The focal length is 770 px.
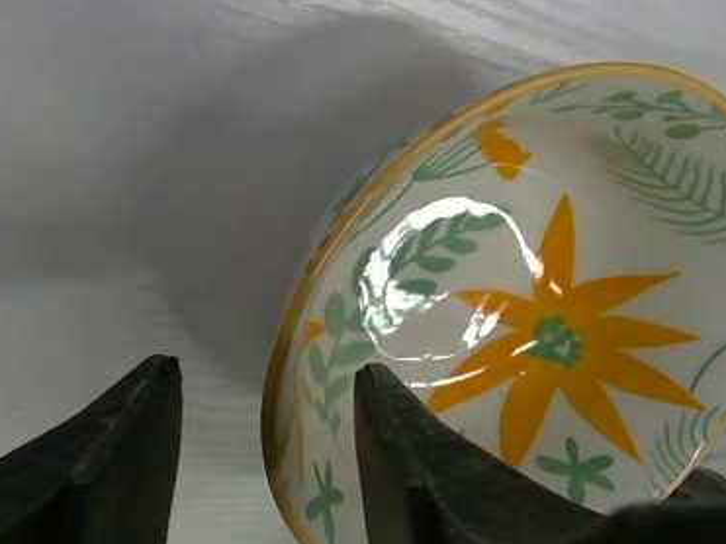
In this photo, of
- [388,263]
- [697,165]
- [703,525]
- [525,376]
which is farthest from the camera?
[525,376]

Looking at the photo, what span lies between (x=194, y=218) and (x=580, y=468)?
0.372ft

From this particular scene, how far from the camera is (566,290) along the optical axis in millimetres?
203

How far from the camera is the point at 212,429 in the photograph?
0.628ft

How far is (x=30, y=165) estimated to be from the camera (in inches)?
5.92

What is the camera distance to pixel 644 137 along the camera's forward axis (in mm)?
161

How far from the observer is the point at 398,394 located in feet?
0.390

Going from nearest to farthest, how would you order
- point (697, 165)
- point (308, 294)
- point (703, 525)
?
point (703, 525) < point (308, 294) < point (697, 165)

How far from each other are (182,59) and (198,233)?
0.038m

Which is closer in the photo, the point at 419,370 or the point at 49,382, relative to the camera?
the point at 49,382

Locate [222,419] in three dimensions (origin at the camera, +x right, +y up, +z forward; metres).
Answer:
(-0.036, -0.038, 0.192)

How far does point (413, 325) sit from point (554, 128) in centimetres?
6.0

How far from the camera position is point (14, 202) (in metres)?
0.152

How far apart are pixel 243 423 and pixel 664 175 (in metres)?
0.115

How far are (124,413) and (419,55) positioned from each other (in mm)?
107

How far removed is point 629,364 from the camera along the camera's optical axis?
19.7 centimetres

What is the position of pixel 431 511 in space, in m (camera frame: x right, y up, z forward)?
(0.007, -0.025, 0.079)

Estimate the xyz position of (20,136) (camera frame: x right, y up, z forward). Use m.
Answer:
(-0.068, 0.027, 0.148)

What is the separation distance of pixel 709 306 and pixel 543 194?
0.046 meters

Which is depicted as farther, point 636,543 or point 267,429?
point 267,429

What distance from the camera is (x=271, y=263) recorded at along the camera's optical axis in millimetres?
180

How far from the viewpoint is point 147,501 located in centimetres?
12.9

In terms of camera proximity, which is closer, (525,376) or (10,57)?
(10,57)
